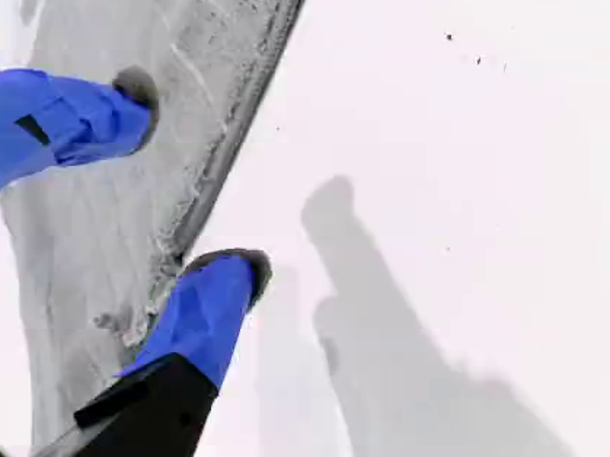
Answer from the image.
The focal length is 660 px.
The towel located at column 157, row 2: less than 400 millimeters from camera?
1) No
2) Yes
2) Yes
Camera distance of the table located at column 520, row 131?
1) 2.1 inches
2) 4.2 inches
2) 4.2 inches
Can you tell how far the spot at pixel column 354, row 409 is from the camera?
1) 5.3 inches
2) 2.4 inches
1) 5.3 inches
